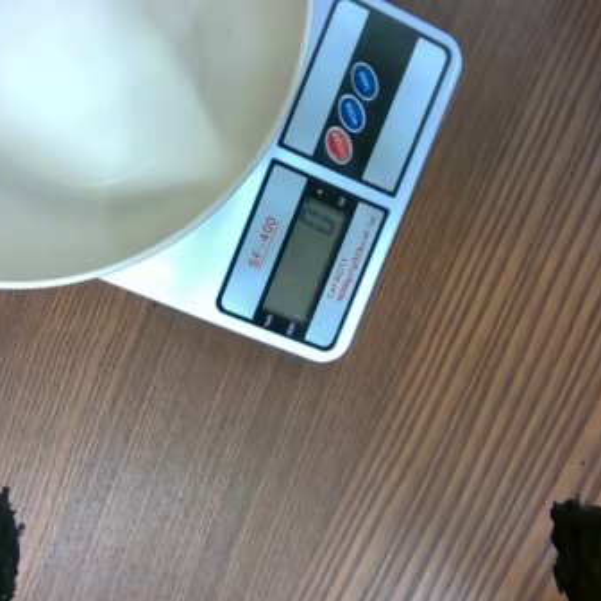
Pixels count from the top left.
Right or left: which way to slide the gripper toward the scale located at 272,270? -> I'm going with left.
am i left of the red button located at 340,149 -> yes
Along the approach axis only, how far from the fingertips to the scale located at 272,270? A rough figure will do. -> Around 16 cm forward.
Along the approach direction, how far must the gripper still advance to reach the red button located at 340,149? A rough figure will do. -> Close to 18 cm.
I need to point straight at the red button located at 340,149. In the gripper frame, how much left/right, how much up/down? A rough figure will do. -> Move the gripper 2 cm right and 3 cm up.
